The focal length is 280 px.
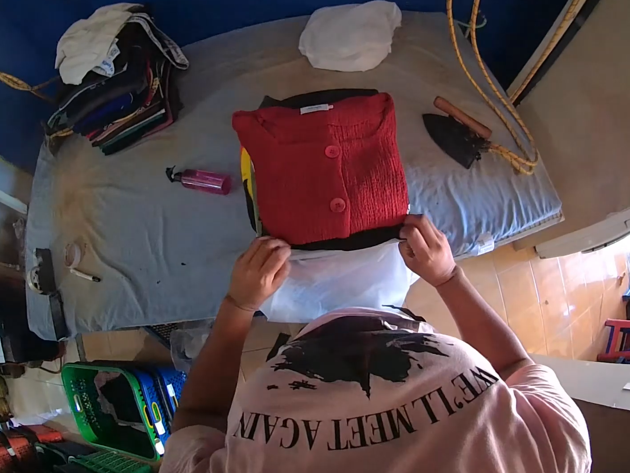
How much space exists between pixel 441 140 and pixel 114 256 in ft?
3.21

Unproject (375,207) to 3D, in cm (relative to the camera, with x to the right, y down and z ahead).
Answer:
(8.5, -4.0, 38.2)

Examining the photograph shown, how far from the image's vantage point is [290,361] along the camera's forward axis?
259 mm

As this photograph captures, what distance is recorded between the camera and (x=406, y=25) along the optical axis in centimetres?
79.0

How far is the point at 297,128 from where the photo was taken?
16.60 inches

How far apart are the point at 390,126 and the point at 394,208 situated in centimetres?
15.5

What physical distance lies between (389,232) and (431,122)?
473 mm

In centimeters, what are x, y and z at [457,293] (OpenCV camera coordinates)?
(22.3, 9.3, 38.6)

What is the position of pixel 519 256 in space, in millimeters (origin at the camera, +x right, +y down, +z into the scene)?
(1209, 142, 1306)

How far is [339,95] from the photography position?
19.92 inches

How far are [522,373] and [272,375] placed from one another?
0.30 m

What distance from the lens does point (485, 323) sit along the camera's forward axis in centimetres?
35.0

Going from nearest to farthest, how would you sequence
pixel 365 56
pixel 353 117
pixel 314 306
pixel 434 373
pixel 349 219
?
pixel 434 373 < pixel 349 219 < pixel 353 117 < pixel 314 306 < pixel 365 56

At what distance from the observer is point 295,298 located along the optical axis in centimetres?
55.5

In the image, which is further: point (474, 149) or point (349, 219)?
point (474, 149)

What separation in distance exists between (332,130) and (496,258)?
4.581 feet

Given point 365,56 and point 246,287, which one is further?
point 365,56

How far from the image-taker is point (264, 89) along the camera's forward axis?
0.71 meters

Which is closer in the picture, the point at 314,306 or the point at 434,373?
the point at 434,373

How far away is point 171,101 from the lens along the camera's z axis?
2.305 ft

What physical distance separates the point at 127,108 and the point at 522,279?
6.487ft

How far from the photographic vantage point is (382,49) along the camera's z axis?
711 millimetres

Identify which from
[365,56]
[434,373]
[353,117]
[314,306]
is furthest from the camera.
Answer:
[365,56]
